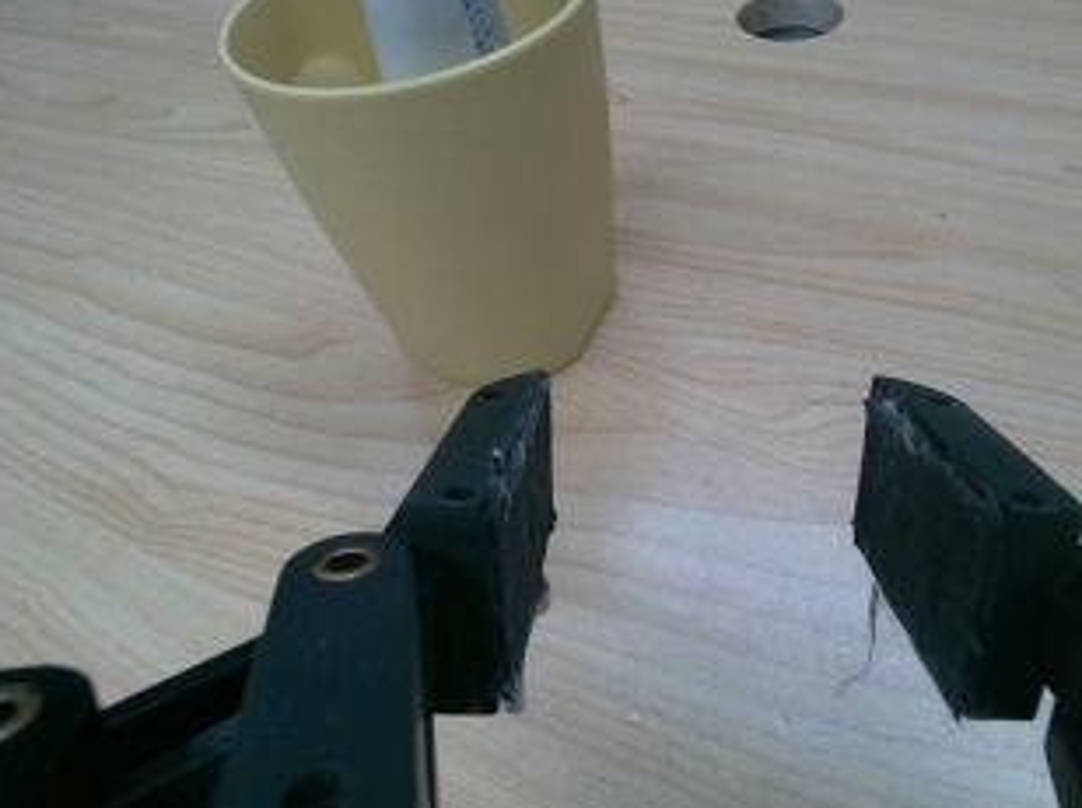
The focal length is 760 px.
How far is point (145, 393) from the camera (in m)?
0.245
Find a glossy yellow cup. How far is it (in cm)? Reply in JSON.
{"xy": [449, 162], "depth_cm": 16.1}
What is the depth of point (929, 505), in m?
0.086
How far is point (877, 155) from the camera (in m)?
0.284
